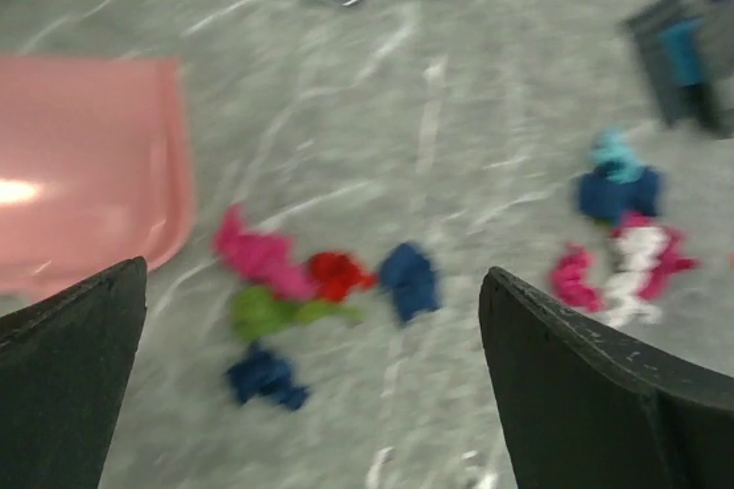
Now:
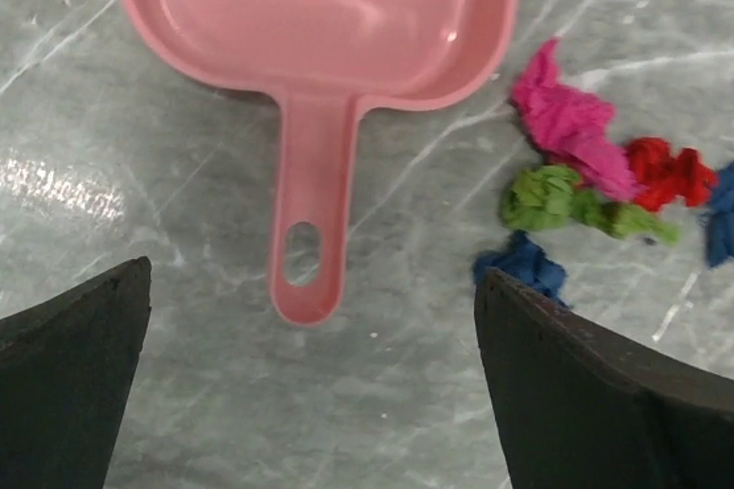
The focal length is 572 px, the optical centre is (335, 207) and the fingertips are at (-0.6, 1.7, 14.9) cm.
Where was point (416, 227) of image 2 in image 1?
[172, 361]
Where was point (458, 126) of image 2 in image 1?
[185, 277]
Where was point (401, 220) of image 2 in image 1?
[158, 359]
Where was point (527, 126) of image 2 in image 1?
[235, 265]
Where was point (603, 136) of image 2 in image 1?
[284, 260]
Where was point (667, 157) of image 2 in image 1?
[332, 263]
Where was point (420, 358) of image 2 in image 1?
[205, 468]
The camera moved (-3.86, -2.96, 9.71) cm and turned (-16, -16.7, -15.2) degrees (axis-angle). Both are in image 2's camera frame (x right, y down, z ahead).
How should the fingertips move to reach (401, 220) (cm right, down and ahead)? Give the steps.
In image 1: (158, 359)
Lens distortion: small
Without the rotation = (158, 359) rotated by (16, 16.7, 15.2) degrees = (321, 167)
Shift in x = 321 − 401 = -80 px
Pixels from centre = 321 − 335 = -14 px
Depth = (focal length × move right − pixels from centre × move ahead) ÷ shift = (572 × (-3.86) − (-14) × 9.71) ÷ (-80) = (-2207.92 − (-135.94)) ÷ (-80) = -2071.98 ÷ (-80) = 25.9 cm
Right of the camera = (x − centre x) × depth ÷ focal length = (401 − 335) × 25.9 ÷ 572 = 3.0 cm
Down from the camera = (y − centre y) × depth ÷ focal length = (220 − 207) × 25.9 ÷ 572 = 0.6 cm
Offset = (right, down, depth) − fingertips = (3.0, 0.6, 25.9) − (-0.6, 1.7, 14.9) = (3.6, -1.1, 11.0) cm
If I closed now, would that point be between the fingertips? no
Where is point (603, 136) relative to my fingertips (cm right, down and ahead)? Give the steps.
In image 1: (284, 260)
Lens distortion: small
Without the rotation = (284, 260) rotated by (16, 16.7, 15.2) degrees = (461, 106)
Shift in x = 461 − 603 = -142 px
Pixels from centre = 461 − 335 = 126 px
Depth = (focal length × move right − pixels from centre × move ahead) ÷ shift = (572 × (-3.86) − 126 × 9.71) ÷ (-142) = (-2207.92 − 1223.46) ÷ (-142) = -3431.38 ÷ (-142) = 24.2 cm
Right of the camera ≈ 11.5 cm
Down from the camera ≈ -3.0 cm
Offset = (right, down, depth) − fingertips = (11.5, -3.0, 24.2) − (-0.6, 1.7, 14.9) = (12.1, -4.7, 9.3) cm
If I closed now, would that point be between the fingertips? no
